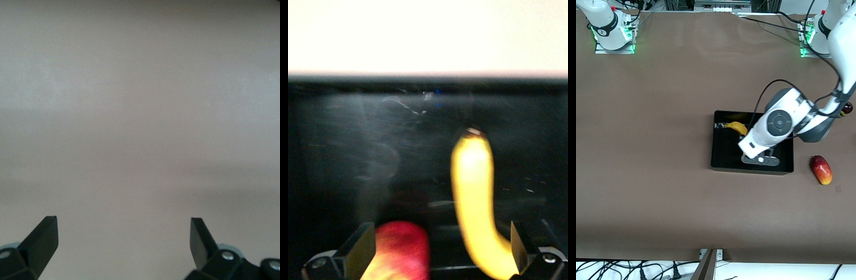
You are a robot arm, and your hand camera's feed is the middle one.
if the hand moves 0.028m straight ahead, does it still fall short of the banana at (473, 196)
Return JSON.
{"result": true}
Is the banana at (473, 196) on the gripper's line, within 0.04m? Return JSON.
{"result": true}
